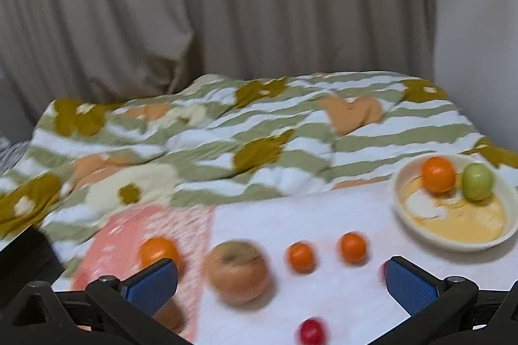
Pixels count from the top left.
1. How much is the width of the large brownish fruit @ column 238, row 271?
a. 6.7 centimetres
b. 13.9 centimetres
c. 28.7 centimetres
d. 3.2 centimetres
a
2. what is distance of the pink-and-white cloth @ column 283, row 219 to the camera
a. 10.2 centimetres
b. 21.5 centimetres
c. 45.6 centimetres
c
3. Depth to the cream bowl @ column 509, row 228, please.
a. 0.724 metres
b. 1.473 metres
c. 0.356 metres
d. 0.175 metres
c
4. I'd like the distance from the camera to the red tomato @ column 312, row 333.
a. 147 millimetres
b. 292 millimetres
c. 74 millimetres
b
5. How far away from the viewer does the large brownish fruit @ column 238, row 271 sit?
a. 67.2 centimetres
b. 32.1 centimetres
b
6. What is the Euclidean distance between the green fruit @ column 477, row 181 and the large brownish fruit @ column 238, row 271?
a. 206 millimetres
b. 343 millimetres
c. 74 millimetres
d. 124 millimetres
b
